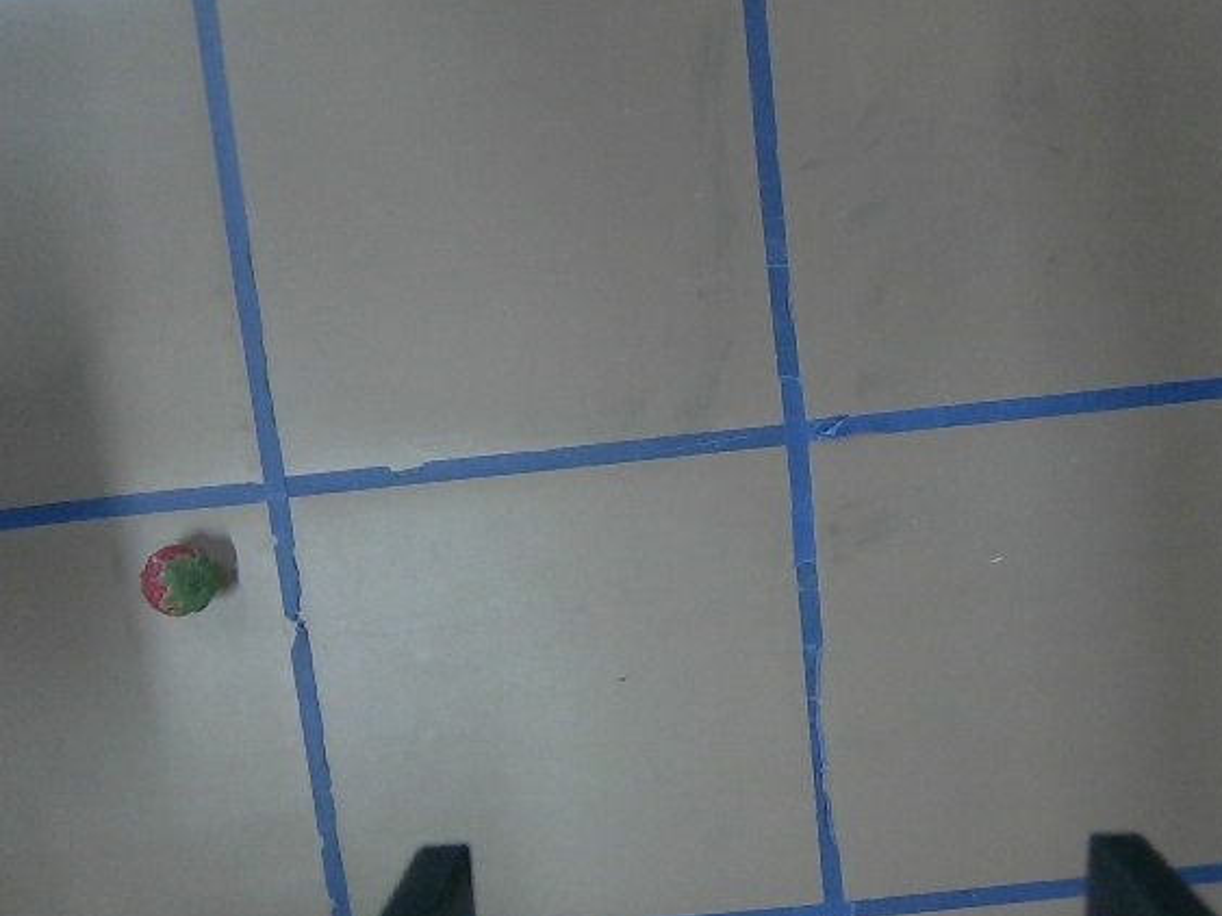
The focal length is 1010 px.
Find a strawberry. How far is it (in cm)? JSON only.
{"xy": [181, 578], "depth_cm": 45.1}
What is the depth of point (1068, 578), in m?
0.48
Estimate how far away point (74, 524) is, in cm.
47.4
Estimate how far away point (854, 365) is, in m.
0.47
